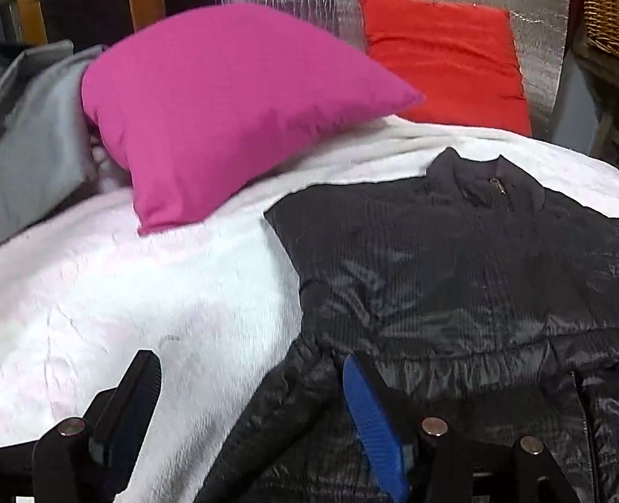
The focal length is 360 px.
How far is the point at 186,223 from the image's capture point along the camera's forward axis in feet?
1.147

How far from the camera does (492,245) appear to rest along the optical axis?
0.259 metres

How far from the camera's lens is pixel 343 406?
0.193 meters

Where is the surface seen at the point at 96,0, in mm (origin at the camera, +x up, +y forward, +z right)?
(599, 563, -458)

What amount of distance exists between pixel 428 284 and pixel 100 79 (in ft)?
1.513

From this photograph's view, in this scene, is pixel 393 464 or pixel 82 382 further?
pixel 82 382

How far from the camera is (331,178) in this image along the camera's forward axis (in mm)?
433

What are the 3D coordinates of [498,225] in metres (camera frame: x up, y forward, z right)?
(0.024, 0.285, 0.169)

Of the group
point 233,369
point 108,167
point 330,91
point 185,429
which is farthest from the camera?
point 108,167

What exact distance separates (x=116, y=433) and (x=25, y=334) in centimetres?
27.4

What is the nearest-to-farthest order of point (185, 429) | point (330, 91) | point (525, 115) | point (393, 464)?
point (393, 464), point (185, 429), point (330, 91), point (525, 115)

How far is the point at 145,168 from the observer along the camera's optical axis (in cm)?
34.2

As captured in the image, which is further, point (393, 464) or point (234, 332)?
point (234, 332)

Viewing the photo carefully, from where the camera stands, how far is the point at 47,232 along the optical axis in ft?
1.175

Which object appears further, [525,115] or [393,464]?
[525,115]

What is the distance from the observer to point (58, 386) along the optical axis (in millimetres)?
202

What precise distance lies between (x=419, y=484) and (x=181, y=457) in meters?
0.163

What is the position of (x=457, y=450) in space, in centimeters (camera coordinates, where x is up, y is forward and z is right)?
(-4.4, 6.7, 3.5)

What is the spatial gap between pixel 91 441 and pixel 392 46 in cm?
85.5

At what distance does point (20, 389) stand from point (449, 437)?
0.293 meters

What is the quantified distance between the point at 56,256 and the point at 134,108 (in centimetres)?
19.4

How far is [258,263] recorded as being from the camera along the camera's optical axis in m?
0.311

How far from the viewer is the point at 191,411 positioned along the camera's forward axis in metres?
0.199
